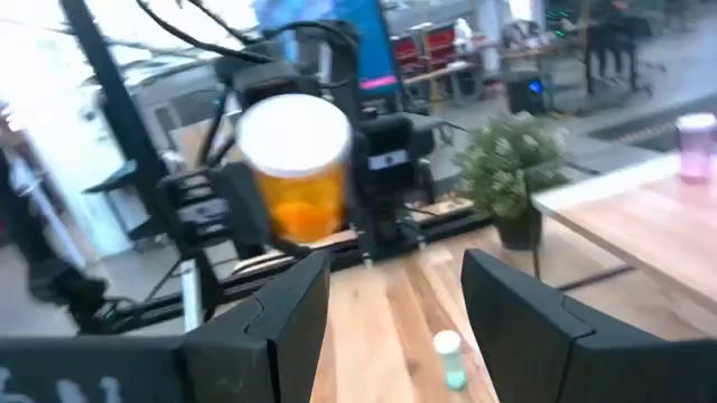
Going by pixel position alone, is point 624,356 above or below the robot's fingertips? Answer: below
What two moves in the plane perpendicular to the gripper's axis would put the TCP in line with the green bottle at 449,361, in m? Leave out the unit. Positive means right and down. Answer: 0.080, 0.229
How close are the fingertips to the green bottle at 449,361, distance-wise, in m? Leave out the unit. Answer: 0.313
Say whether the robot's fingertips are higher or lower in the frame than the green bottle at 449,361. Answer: higher
